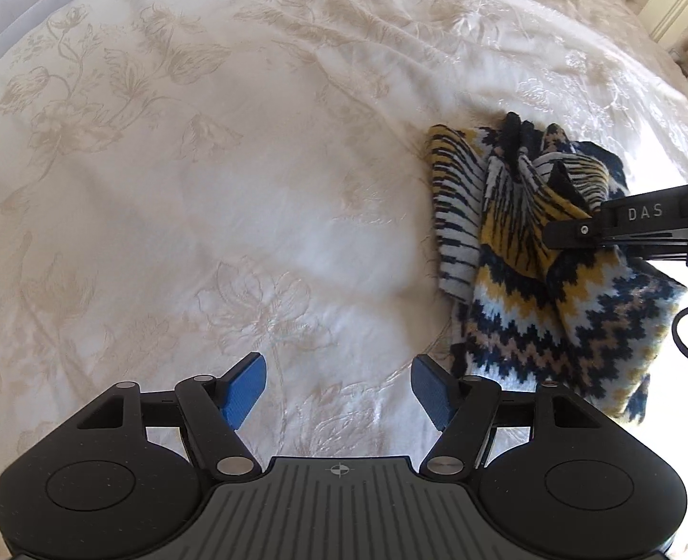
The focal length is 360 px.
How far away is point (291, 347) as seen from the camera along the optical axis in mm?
199

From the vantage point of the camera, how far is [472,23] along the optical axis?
370 mm

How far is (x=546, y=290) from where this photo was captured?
0.238 meters

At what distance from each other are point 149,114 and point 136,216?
0.283 feet

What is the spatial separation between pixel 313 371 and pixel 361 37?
1.040ft

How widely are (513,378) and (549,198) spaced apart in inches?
5.23

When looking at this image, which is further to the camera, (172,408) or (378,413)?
(378,413)

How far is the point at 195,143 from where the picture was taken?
22.1 cm

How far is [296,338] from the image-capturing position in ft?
0.662

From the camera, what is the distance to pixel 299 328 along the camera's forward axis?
8.06 inches

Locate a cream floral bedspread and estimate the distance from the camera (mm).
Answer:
[200, 200], 211 mm

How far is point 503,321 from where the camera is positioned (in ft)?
0.737

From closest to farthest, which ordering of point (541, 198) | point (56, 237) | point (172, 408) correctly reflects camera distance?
point (172, 408), point (56, 237), point (541, 198)

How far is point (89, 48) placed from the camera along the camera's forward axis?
21.0 centimetres

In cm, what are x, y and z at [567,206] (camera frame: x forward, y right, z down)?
(21.4, 16.0, -5.3)

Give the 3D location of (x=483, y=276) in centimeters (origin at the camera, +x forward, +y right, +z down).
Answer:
(22.6, 9.3, -0.2)

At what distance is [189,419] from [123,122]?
23.8 cm

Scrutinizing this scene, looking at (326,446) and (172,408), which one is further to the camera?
(326,446)
